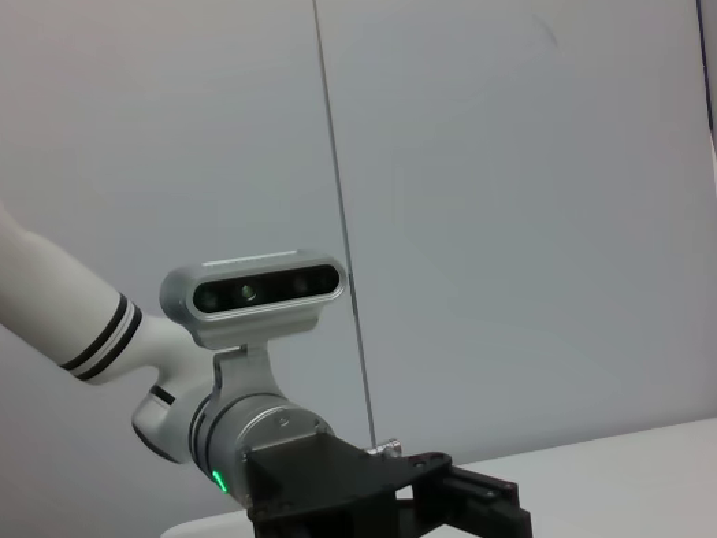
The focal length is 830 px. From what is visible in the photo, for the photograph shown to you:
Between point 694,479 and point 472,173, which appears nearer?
point 694,479

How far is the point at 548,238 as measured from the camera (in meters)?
0.894

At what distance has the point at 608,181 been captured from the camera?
35.44 inches

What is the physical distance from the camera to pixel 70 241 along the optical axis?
81.9 centimetres

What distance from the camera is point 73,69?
80.9cm

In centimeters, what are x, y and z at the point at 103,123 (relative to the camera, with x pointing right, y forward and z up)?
(-24.6, 81.6, 14.0)

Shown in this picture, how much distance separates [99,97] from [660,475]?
2.123 ft

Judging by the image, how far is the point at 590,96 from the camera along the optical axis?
0.891 m

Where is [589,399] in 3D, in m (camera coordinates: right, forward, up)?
(0.255, 0.911, -0.144)

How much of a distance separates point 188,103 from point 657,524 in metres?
0.576

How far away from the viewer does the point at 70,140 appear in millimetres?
813

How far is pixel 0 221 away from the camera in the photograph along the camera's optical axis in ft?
1.677

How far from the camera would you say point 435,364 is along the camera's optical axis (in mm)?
883

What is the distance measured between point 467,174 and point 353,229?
0.135 m

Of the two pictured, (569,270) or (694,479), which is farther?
(569,270)

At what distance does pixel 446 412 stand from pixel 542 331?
0.137m

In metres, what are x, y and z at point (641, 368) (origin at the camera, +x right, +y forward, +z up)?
(0.316, 0.918, -0.112)

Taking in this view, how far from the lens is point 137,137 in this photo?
0.821m

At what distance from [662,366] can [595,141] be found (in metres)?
0.262

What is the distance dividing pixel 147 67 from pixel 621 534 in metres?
0.605
